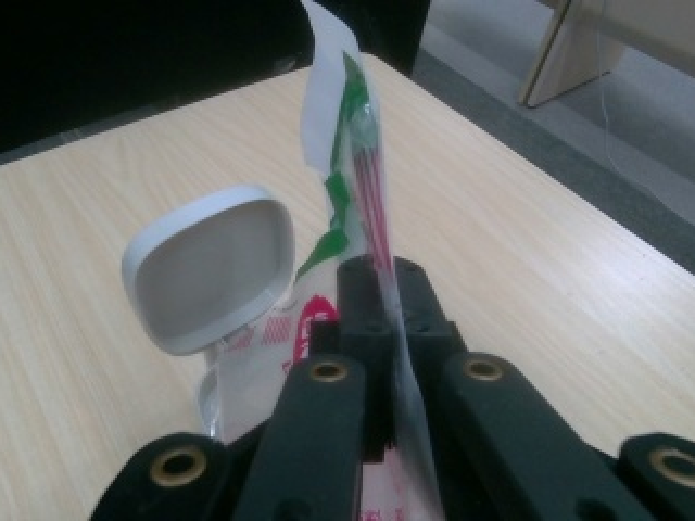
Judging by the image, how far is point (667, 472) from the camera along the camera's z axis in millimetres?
55

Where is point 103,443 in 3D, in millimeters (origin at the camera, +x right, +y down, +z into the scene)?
(-152, 114, 287)

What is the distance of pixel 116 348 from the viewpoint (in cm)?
32.7

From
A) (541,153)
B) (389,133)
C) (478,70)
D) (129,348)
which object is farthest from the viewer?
(478,70)

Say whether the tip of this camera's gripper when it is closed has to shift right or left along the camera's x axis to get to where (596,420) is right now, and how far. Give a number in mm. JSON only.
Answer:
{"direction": "right", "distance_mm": 166}

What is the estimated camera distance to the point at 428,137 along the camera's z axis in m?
0.515

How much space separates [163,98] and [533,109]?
4.616 ft

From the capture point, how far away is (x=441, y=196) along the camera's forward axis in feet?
1.500

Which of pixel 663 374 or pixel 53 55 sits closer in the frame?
pixel 663 374

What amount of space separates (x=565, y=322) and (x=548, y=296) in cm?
2.6

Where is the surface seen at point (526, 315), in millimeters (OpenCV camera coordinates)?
(142, 44, 380)

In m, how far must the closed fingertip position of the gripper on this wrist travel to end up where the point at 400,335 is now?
0.033

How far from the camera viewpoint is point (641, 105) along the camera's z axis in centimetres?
178.7

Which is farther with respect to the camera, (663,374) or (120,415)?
(663,374)

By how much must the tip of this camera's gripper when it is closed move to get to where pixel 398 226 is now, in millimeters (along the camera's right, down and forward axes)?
(41, -37, 314)

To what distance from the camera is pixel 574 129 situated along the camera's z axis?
1.650 meters

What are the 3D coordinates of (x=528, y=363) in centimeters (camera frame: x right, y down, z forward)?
(13.4, 7.6, 35.3)

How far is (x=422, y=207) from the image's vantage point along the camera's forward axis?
446 millimetres

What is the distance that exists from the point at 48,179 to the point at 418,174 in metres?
0.349

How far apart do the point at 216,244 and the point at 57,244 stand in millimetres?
266

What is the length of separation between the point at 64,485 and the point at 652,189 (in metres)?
1.689

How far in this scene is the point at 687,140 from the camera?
1673 mm

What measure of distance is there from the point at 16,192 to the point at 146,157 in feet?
0.382

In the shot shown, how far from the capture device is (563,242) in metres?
0.435

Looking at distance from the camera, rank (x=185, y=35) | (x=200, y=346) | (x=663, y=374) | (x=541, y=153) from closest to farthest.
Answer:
(x=200, y=346)
(x=663, y=374)
(x=185, y=35)
(x=541, y=153)

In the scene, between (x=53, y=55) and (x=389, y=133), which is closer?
(x=389, y=133)

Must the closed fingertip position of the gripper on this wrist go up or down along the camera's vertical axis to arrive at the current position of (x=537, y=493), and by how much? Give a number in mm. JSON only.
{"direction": "down", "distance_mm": 17}
